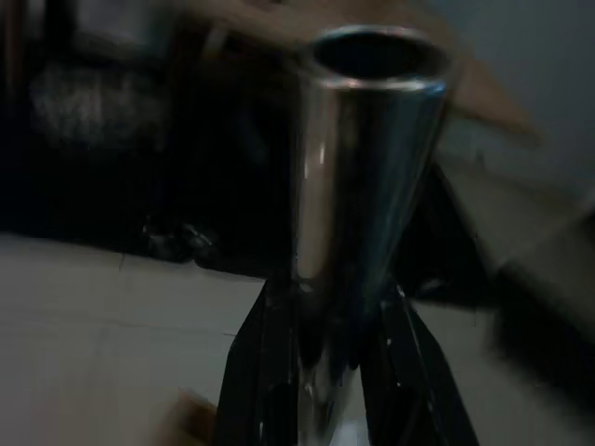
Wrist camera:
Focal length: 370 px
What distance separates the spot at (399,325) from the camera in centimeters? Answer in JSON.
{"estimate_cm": 6.7}
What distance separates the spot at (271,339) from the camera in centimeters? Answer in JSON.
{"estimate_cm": 6.8}
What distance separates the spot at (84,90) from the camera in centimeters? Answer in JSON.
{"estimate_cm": 98.2}
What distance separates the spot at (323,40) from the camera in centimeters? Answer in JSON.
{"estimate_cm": 6.8}
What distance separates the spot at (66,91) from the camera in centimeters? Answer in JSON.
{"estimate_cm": 97.1}
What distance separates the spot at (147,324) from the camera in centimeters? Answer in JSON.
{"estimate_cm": 80.5}
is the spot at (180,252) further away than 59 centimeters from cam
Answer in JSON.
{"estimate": true}
